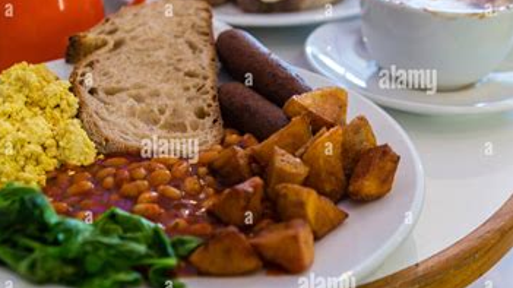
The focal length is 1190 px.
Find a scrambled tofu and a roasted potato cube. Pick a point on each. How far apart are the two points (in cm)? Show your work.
Scrambled tofu: pixel (22, 132), depth ≈ 64.5 cm
Roasted potato cube: pixel (225, 255), depth ≈ 56.8 cm
Gap in the image plane ≈ 12.3 cm
Depth gap = 64.5 − 56.8 = 7.7 cm
Total distance = √(gap in the image plane² + depth gap²) = √(12.3² + 7.7²) = 14.5 cm
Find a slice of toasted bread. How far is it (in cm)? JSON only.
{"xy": [148, 76], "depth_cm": 74.2}
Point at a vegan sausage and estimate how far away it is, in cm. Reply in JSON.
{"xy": [259, 67], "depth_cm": 70.8}
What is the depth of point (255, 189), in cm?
60.3
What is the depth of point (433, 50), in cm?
73.3
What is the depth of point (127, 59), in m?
0.76
